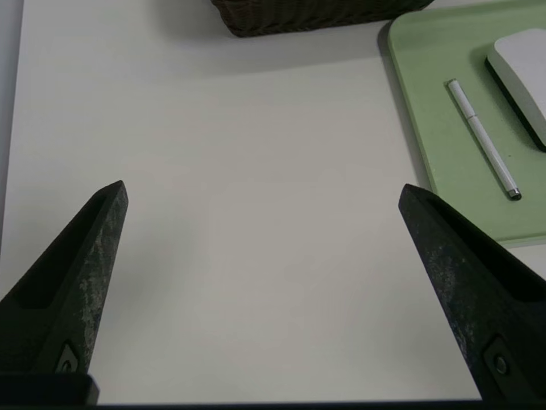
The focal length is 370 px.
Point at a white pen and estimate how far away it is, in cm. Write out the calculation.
Pixel: (478, 130)
Opposite edges: (450, 81), (517, 200)
Span in pixels = sqrt((517 - 450)^2 + (200 - 81)^2) = 137 px
True span: about 13.5 cm
Distance from the camera = focal length * true span / span in pixels = 370 * 13.5 / 137 = 36.5 cm
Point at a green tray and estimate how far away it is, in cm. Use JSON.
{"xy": [443, 39], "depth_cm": 40.1}
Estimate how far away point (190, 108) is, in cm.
39.5
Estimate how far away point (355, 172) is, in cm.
36.1
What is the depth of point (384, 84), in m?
0.390
